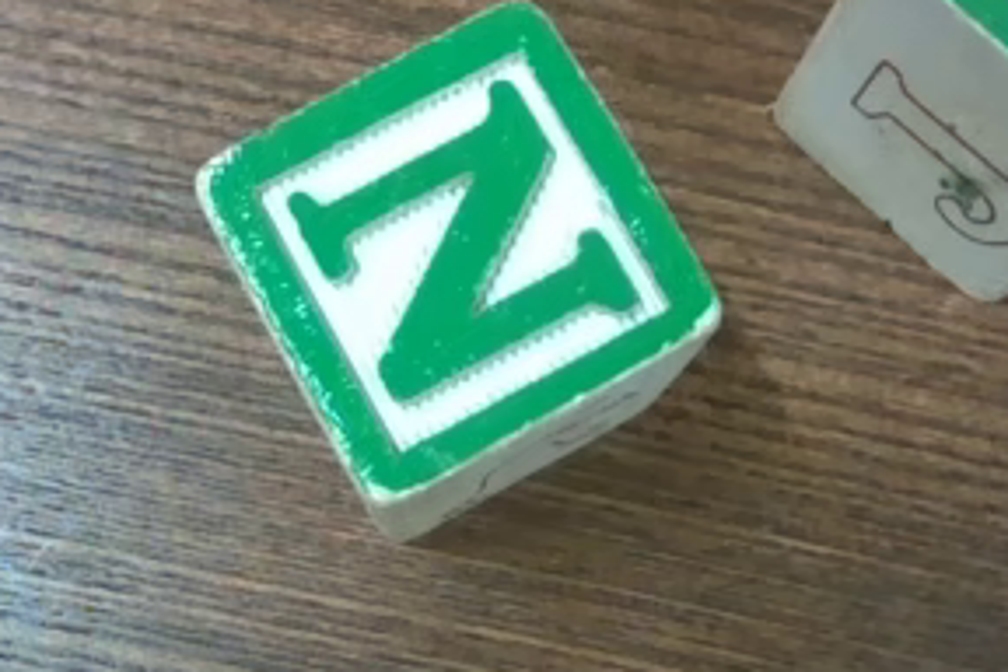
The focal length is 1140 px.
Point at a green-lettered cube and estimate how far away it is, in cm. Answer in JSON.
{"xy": [442, 222], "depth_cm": 8.3}
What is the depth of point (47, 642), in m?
0.111
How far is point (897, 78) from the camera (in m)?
0.096
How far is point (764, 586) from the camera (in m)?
0.110
